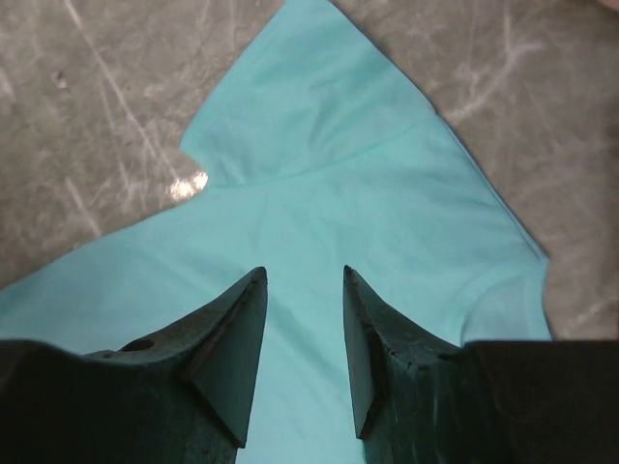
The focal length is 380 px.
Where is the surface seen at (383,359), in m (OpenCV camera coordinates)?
(0.012, 0.023, 0.067)

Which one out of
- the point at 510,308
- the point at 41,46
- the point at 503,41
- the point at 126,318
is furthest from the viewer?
the point at 126,318

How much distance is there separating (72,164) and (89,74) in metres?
0.084

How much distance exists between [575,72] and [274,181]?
0.223 metres

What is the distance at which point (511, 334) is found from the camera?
0.993 feet

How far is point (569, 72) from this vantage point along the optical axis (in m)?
0.246

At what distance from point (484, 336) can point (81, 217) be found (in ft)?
1.250

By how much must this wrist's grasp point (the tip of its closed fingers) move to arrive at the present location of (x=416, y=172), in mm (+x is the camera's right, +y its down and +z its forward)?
(79, -61, 135)

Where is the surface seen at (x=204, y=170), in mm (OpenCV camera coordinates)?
(-96, -50, 322)

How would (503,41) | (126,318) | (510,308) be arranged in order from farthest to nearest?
1. (126,318)
2. (510,308)
3. (503,41)

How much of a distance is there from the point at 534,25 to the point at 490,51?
0.094 feet

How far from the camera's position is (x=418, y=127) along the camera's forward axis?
27.5 centimetres

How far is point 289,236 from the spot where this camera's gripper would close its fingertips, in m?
0.174

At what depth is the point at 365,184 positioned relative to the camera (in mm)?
296

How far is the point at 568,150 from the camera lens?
258 millimetres

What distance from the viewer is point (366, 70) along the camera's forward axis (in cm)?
27.1

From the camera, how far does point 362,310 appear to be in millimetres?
99

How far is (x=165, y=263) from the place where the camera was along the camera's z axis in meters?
0.357

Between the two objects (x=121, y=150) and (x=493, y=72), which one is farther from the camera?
(x=121, y=150)

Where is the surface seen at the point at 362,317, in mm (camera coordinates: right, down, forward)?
(11, 22, 95)

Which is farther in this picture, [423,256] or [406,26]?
[423,256]

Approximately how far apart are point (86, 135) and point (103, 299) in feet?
0.535

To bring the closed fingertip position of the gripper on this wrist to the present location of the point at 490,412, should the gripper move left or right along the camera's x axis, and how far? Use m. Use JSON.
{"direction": "right", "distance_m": 0.020}

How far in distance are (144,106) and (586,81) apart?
12.96 inches

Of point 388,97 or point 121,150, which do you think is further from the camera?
point 121,150

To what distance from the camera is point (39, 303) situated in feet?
1.341

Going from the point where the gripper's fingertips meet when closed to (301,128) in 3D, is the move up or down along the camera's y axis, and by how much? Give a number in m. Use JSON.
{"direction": "up", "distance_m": 0.097}
